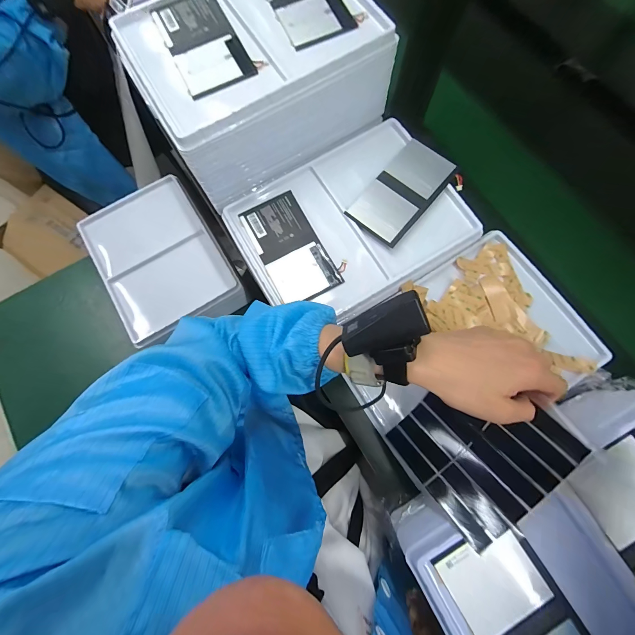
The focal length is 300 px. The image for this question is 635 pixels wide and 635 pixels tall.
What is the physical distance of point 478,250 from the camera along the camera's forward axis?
1.521 ft

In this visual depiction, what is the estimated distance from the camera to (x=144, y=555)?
0.524 ft

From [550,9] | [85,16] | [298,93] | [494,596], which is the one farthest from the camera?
[550,9]

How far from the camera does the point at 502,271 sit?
454 mm

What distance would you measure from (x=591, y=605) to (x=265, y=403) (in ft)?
1.42

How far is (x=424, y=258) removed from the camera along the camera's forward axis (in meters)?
0.43

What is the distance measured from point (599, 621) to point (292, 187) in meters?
0.60

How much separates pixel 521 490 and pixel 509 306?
0.803ft

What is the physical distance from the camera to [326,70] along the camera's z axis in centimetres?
38.5

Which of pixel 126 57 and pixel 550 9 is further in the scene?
pixel 550 9

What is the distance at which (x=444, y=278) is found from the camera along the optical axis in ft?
1.48

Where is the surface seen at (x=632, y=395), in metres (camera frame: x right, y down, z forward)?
(0.369, 0.091, 0.349)

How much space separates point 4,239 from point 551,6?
2122 millimetres

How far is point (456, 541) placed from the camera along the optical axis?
287mm

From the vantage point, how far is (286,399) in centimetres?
53.5

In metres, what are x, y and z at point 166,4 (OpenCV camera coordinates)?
(-0.213, -0.442, 0.421)

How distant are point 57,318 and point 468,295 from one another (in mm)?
923

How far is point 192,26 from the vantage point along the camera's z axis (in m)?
0.41

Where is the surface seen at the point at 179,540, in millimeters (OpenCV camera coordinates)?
(-78, 126, 169)

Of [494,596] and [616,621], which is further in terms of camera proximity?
[494,596]

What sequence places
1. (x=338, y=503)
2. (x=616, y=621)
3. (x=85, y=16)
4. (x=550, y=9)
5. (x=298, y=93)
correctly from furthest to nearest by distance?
(x=550, y=9) → (x=85, y=16) → (x=338, y=503) → (x=298, y=93) → (x=616, y=621)

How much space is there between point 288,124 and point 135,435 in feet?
1.40

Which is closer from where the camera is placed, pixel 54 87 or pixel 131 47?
pixel 131 47
